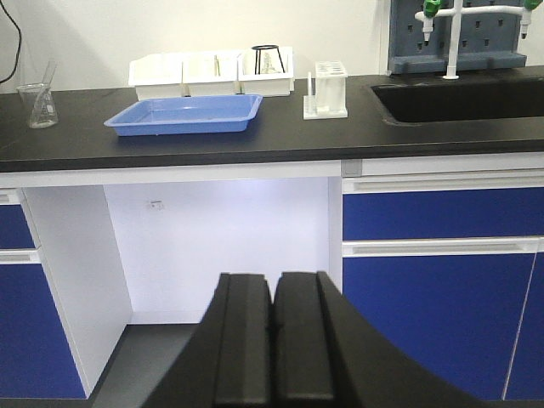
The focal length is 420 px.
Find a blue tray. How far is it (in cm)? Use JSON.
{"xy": [210, 106], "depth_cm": 109.9}
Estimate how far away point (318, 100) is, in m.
0.965
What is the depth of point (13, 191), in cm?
87.3
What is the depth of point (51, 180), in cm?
83.8
